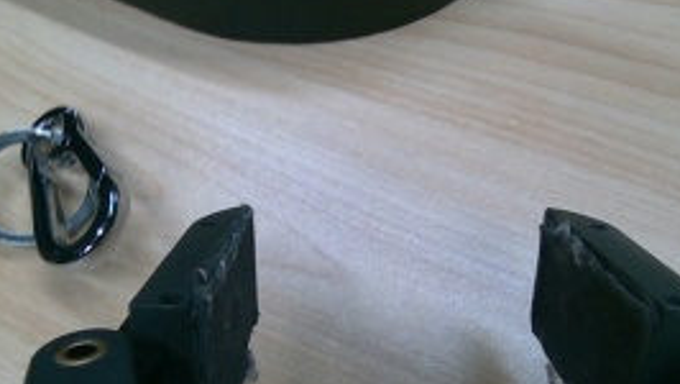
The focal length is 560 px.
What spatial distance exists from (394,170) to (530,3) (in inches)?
2.86

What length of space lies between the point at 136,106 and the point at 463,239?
93mm

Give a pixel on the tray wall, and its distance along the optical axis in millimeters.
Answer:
(323, 1), 148 millimeters

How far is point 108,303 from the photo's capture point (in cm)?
12.3

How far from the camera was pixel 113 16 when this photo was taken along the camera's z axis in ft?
0.553

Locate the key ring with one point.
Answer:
(47, 185)

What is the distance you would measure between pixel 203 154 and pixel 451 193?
63 mm

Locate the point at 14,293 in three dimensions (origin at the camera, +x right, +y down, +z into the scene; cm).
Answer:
(-7.4, 2.3, 12.5)

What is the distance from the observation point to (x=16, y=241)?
12.7 cm

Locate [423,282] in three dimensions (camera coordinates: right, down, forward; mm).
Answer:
(19, 21, 124)

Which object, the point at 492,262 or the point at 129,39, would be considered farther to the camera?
the point at 129,39

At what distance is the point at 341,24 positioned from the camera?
0.156 meters

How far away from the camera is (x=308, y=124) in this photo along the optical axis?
0.147 metres

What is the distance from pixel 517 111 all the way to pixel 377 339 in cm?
7.2

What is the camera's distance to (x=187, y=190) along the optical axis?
13.7cm

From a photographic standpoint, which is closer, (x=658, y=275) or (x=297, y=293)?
(x=658, y=275)

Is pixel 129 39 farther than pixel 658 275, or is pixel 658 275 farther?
pixel 129 39

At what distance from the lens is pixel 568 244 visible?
0.089m

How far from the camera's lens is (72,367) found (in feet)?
0.210
